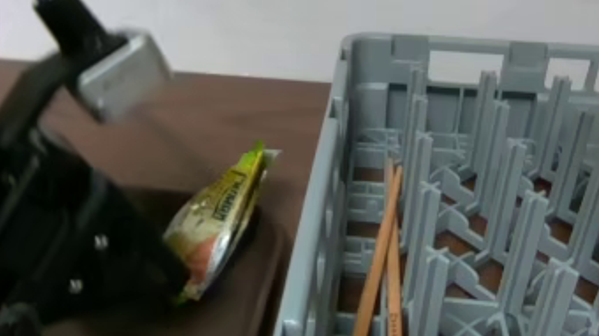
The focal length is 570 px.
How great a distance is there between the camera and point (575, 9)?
53.5 cm

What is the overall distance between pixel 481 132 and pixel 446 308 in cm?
17.7

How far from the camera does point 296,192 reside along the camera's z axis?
0.44 m

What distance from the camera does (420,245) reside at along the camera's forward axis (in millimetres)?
299

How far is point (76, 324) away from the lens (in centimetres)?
32.3

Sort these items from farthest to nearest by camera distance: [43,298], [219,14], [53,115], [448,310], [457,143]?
1. [219,14]
2. [53,115]
3. [457,143]
4. [448,310]
5. [43,298]

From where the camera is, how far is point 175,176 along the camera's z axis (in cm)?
45.3

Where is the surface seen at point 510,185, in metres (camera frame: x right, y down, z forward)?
(0.128, 0.011, 0.344)

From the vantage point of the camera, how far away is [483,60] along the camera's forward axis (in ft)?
1.61

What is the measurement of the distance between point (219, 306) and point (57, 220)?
12.5cm

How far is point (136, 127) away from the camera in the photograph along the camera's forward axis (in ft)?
1.71

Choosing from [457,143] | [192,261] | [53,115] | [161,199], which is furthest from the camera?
[53,115]

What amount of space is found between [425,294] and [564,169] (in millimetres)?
224

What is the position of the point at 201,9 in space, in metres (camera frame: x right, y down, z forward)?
(-0.102, -0.167, 0.597)

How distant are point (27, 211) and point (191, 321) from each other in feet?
0.41

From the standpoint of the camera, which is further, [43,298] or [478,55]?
[478,55]

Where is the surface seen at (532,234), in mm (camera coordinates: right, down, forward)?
(118, 34, 287)

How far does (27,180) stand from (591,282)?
31.6 cm

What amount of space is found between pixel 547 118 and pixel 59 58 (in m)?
0.35

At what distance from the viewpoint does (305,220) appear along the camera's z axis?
0.24 meters

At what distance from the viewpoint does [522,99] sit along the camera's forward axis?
1.466 ft

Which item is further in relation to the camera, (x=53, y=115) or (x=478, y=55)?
(x=53, y=115)

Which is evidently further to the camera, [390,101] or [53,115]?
[53,115]
